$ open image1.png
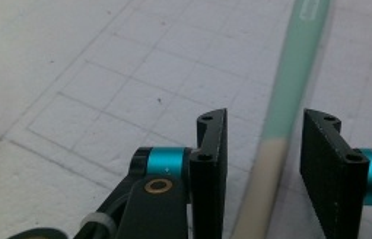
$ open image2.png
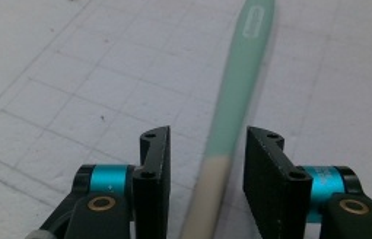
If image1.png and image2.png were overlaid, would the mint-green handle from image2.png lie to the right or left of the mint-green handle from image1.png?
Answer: Left
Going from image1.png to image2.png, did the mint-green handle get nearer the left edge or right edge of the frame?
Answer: Left edge
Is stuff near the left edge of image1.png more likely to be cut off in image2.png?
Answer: Yes
